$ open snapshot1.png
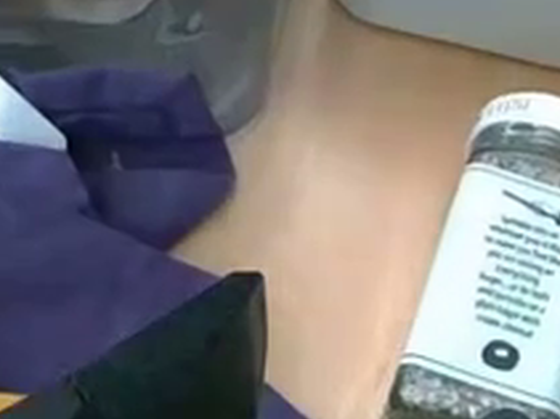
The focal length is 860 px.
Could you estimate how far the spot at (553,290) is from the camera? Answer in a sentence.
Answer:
I'd say 22.1 centimeters.
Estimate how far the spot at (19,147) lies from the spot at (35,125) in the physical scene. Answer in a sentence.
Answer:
They're about 1.1 centimeters apart.
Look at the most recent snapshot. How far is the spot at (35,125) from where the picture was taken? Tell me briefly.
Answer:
Roughly 26.8 centimeters from the viewpoint.
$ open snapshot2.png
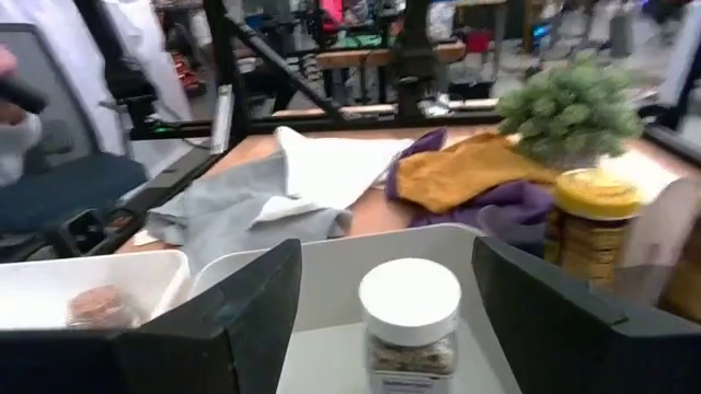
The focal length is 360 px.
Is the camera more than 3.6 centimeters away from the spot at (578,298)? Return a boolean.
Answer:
True
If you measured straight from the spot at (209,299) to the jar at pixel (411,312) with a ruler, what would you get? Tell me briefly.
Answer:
Roughly 10.4 centimeters in a straight line.
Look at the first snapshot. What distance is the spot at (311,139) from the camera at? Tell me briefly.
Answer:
Looks like 30.1 centimeters.
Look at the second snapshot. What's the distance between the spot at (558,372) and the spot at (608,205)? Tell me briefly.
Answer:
~18.8 centimeters
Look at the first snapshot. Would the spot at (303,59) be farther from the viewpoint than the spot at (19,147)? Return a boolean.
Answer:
True
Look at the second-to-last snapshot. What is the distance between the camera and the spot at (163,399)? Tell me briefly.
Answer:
Depth: 7.5 centimeters.
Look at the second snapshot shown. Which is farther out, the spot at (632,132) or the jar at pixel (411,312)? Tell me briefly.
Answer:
Probably the spot at (632,132).
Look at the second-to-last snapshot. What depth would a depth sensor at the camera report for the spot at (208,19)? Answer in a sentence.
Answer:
Its depth is about 24.5 centimeters.
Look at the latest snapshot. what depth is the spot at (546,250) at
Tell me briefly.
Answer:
About 26.4 centimeters.
